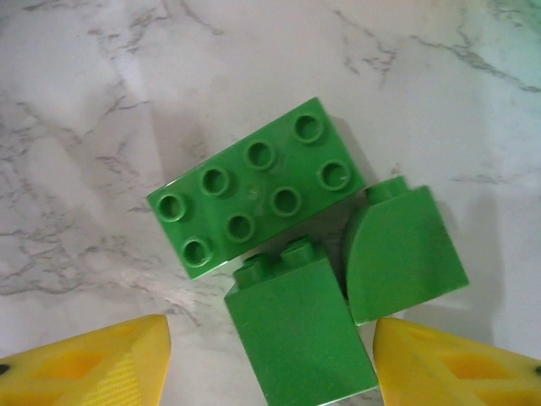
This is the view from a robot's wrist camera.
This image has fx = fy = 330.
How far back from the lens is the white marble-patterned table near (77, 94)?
12.9 centimetres.
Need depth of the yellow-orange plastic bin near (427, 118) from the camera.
I can't find the yellow-orange plastic bin in this picture.
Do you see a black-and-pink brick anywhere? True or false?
false
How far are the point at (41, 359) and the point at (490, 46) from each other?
~15.4 centimetres
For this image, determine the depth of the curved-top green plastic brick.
Approximately 8.7 centimetres.
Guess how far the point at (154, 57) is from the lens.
Somewhere near 12.5 centimetres.
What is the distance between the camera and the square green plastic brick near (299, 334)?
Estimated at 9.0 centimetres.
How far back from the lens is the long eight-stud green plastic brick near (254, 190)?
I'd estimate 10.1 centimetres.
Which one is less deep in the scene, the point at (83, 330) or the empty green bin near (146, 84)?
There isn't an empty green bin in this view.
